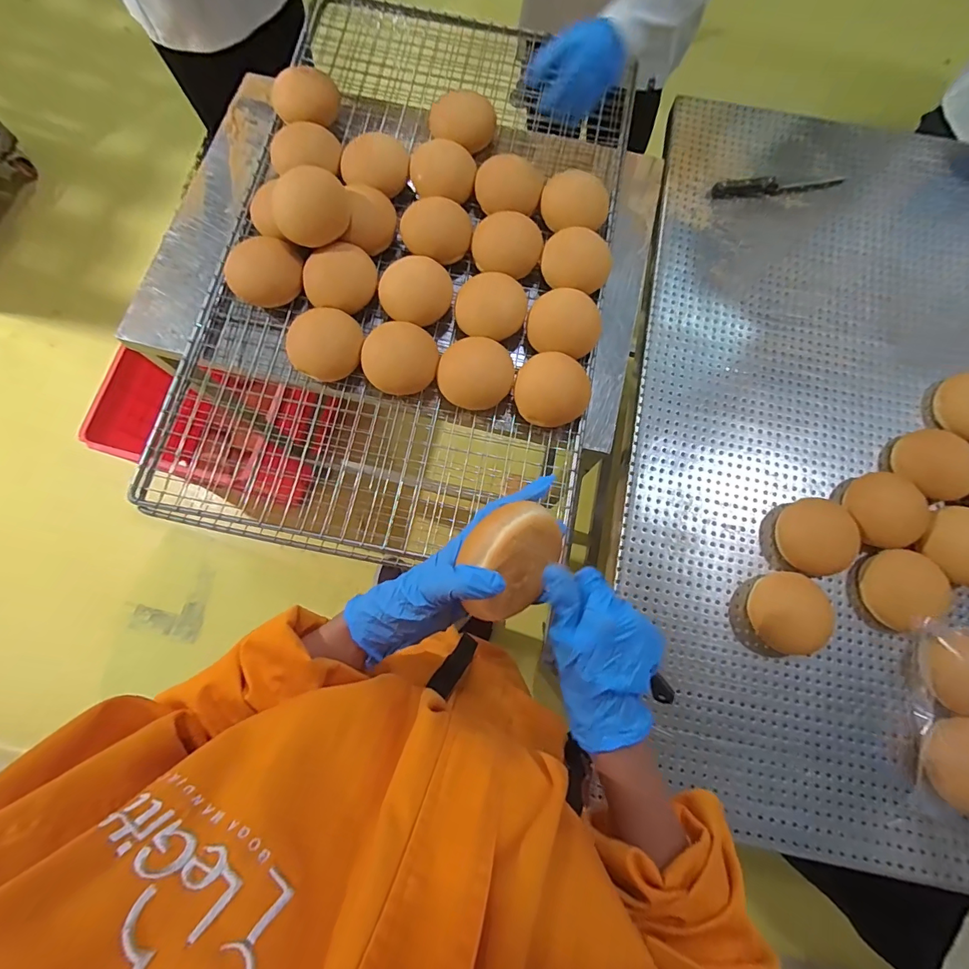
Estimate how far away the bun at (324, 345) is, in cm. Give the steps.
Edges: (284, 342), (363, 342)
Physical span ≈ 10.5 cm
Apparent span = 363 - 284 = 79 px
Focal length ≈ 440 px
Distance = focal length * physical span / apparent span = 440 * 10.5 / 79 = 58.5 cm
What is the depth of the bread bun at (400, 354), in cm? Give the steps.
Edges: (360, 358), (439, 358)
Physical span ≈ 10.5 cm
Apparent span = 439 - 360 = 79 px
Distance = focal length * physical span / apparent span = 440 * 10.5 / 79 = 58.5 cm
